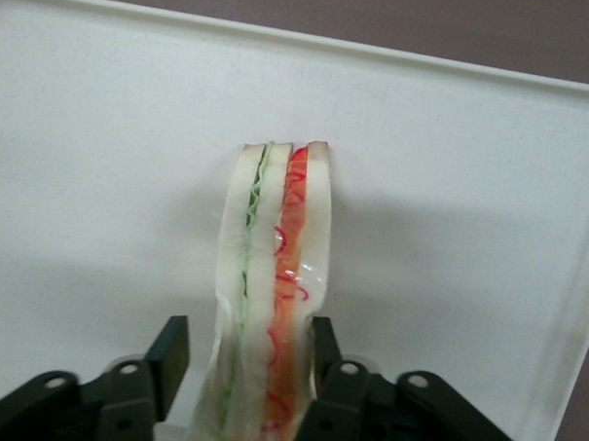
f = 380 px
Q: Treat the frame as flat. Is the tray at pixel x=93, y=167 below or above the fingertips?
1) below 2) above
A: 2)
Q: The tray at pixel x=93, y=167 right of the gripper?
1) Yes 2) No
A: 2)
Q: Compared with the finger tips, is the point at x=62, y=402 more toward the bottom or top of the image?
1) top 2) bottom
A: 2)
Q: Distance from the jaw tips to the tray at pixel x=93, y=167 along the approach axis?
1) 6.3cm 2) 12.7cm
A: 1)
